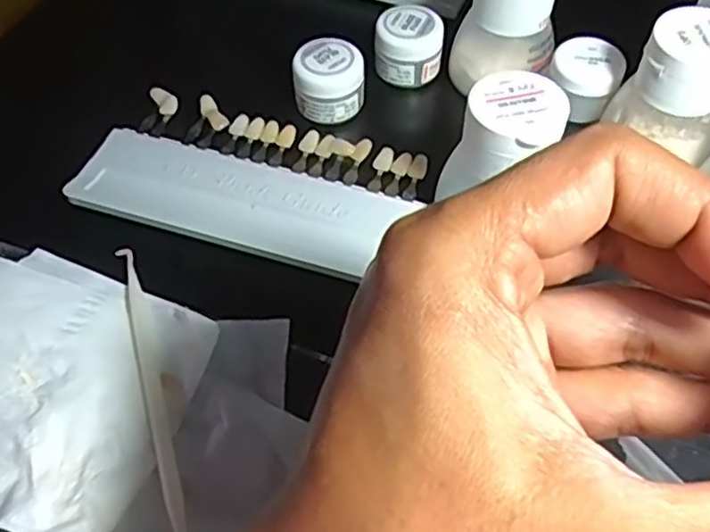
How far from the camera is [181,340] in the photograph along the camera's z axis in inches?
10.33

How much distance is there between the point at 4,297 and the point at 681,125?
28.1 cm

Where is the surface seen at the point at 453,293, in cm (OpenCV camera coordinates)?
(1.8, 0.5, 13.1)

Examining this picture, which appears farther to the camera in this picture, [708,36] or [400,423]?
[708,36]

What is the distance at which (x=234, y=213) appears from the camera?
302 mm

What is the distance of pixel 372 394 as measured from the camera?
0.431ft

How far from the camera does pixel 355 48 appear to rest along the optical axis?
0.334 m

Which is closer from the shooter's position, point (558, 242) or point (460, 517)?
point (460, 517)

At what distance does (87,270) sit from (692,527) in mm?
241

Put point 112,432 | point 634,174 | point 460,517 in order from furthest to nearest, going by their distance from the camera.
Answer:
point 112,432 → point 634,174 → point 460,517

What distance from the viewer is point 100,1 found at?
0.430 metres

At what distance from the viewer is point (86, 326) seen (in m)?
0.264

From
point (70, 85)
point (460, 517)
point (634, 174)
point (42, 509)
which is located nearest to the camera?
point (460, 517)

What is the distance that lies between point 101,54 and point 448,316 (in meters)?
0.387

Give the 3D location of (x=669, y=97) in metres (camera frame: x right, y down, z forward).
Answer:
(0.129, -0.069, 0.291)

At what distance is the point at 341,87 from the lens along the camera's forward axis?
0.329 m

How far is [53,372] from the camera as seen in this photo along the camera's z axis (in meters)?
0.249

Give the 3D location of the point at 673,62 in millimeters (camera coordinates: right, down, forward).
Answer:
(127, -81, 283)

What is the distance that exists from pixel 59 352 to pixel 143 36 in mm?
265

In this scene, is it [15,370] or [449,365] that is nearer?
[449,365]

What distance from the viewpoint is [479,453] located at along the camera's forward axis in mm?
122

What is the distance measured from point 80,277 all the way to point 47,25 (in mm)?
194

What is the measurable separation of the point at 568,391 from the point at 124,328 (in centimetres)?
16.9
